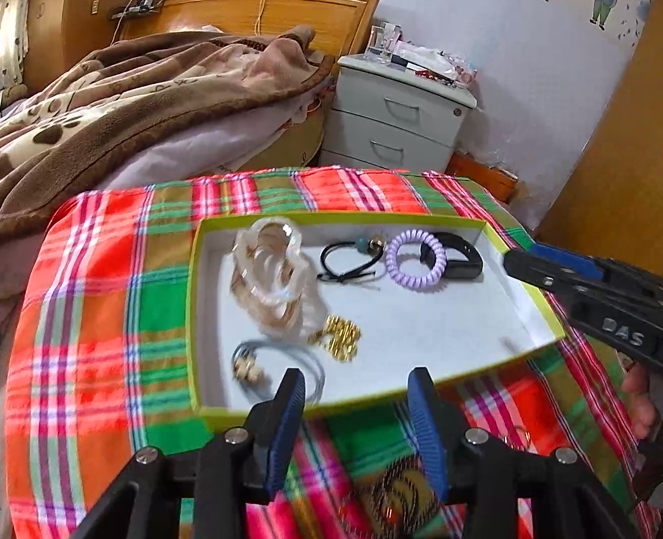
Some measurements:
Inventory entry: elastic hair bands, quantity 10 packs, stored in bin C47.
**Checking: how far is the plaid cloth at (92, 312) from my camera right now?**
Around 17.7cm

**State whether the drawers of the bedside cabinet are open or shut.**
The drawers of the bedside cabinet are shut.

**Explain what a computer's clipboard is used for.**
A clipboard temporarily holds copied or cut data so that it can be pasted somewhere else.

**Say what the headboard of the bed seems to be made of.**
Wood

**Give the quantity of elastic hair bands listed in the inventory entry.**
The entry lists 10 packs of elastic hair bands.

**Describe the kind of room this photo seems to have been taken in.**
It seems to be a bedroom, with a bed and a bedside cabinet in the background.

